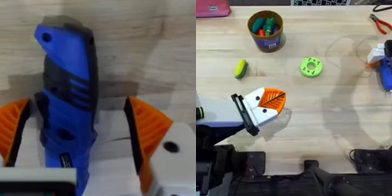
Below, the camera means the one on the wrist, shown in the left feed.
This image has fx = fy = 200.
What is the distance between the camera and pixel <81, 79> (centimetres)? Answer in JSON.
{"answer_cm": 15.6}

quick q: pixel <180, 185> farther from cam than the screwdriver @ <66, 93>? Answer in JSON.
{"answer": false}

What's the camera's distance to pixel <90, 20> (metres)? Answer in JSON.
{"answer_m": 0.170}

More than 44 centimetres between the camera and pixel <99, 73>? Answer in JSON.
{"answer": false}

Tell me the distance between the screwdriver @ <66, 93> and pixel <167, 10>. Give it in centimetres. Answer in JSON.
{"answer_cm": 11.3}

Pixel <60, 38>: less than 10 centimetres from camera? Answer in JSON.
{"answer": false}

